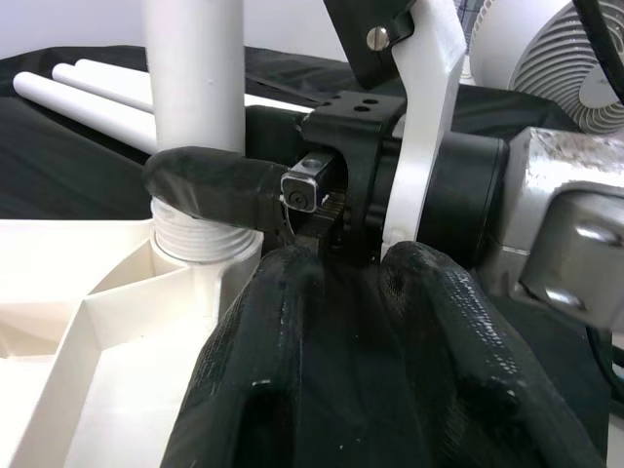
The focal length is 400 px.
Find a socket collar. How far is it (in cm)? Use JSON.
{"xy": [200, 244], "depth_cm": 16.8}
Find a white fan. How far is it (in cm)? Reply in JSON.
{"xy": [565, 67], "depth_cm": 52.5}
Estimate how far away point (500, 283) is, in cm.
12.4
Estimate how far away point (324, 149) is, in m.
0.136
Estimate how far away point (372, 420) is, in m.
0.142
